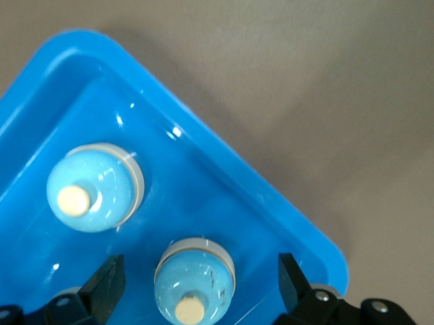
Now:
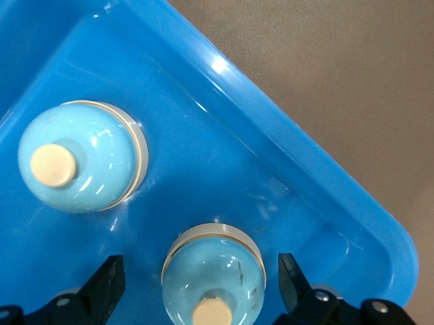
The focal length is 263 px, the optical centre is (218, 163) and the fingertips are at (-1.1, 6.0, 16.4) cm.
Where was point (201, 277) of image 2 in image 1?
[183, 281]
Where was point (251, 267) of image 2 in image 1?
[222, 274]
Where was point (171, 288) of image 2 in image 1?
[161, 288]
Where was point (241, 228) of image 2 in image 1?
[218, 242]
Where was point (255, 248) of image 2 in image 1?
[228, 258]
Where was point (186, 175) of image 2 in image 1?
[174, 199]
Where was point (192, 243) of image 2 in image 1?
[178, 254]
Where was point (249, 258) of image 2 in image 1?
[221, 267]
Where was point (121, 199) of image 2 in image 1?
[124, 219]
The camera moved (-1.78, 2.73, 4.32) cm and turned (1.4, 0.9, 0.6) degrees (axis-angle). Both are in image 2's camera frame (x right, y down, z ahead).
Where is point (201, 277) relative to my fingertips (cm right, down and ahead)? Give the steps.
Match in image 1: (183, 281)
Lens distortion: small
Without the rotation = (183, 281) rotated by (-1.4, -0.9, -0.6) degrees = (180, 289)
Shift in x = 180 - 201 = -21 px
Pixels from centre = 180 - 218 = -38 px
Depth = (focal length * move right - pixels from centre * move ahead) / shift = (263 * (-1.78) - (-38) * 4.32) / (-21) = (-468.14 - (-164.16)) / (-21) = -303.98 / (-21) = 14.5 cm
Right of the camera = (x - centre x) * depth / focal length = (201 - 218) * 14.5 / 263 = -0.9 cm
Down from the camera = (y - centre y) * depth / focal length = (277 - 163) * 14.5 / 263 = 6.3 cm
From the fingertips = (right, down, depth) - fingertips = (-0.9, 6.3, 14.5) - (-1.1, 6.0, 16.4) = (0.2, 0.3, -1.9) cm
Would closing now pinch that exact spot? yes
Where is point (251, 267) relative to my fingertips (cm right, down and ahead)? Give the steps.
Match in image 1: (222, 274)
Lens distortion: small
Without the rotation = (222, 274) rotated by (-1.4, -0.9, -0.6) degrees = (219, 282)
Shift in x = 219 - 251 = -32 px
Pixels from centre = 219 - 218 = 1 px
Depth = (focal length * move right - pixels from centre * move ahead) / shift = (263 * (-1.78) - 1 * 4.32) / (-32) = (-468.14 - 4.32) / (-32) = -472.46 / (-32) = 14.8 cm
Right of the camera = (x - centre x) * depth / focal length = (251 - 218) * 14.8 / 263 = 1.9 cm
Down from the camera = (y - centre y) * depth / focal length = (267 - 163) * 14.8 / 263 = 5.9 cm
From the fingertips = (right, down, depth) - fingertips = (1.9, 5.9, 14.8) - (-1.1, 6.0, 16.4) = (3.0, -0.1, -1.6) cm
Would closing now pinch that exact spot? maybe
